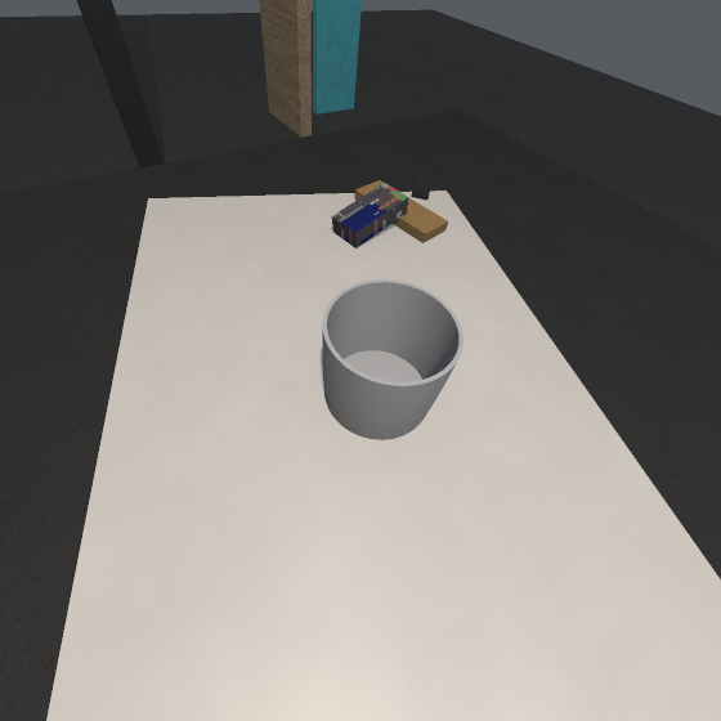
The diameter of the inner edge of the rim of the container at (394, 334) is 9cm.
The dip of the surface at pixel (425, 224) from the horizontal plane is 1°.
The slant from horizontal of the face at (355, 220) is 10°.
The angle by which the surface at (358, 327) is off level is 88°.
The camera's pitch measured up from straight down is 38°.
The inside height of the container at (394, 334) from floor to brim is 8cm.
